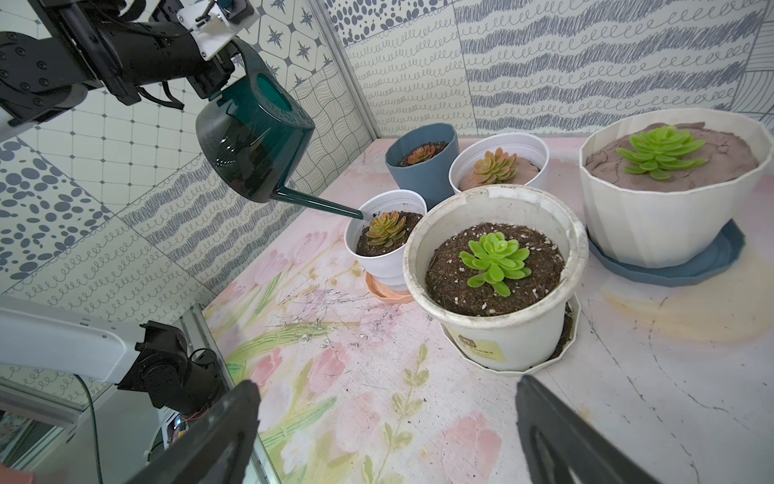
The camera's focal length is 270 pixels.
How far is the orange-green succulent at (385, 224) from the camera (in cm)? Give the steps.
Real size ≈ 4.8 cm
Edges: (384, 245), (387, 212)
Apparent size = sqrt((387 - 384)^2 + (245 - 212)^2) = 33 px
Depth = focal length * real size / apparent size = 270 * 4.8 / 33 = 39.3 cm
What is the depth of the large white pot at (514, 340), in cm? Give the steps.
Real size ≈ 16.1 cm
Edges: (408, 240), (569, 298)
Apparent size = sqrt((569 - 408)^2 + (298 - 240)^2) = 171 px
Depth = focal length * real size / apparent size = 270 * 16.1 / 171 = 25.4 cm
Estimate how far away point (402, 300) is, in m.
0.435
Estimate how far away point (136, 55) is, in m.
0.292
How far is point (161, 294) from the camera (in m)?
0.654
